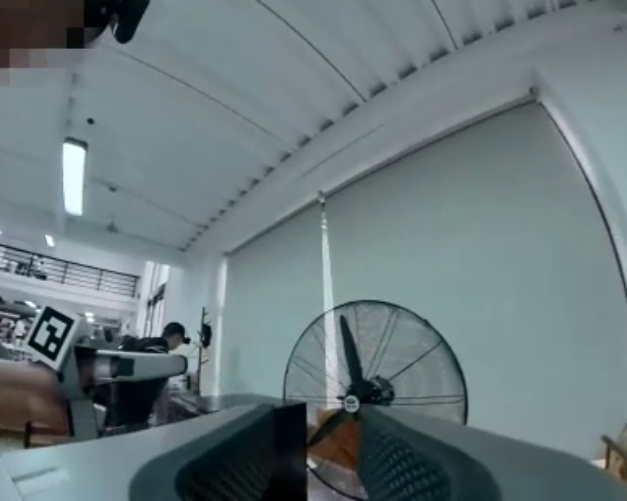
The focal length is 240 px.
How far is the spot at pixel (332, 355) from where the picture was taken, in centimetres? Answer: About 95.8 cm.
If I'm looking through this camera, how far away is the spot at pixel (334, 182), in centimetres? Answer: Approximately 203.6 cm.
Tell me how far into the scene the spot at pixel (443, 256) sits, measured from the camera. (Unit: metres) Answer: The depth is 1.323 m.
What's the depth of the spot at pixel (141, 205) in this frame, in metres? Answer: Maybe 2.699 m.
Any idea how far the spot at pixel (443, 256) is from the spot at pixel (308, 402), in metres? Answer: About 1.067 m.
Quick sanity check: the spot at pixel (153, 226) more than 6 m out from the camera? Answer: no
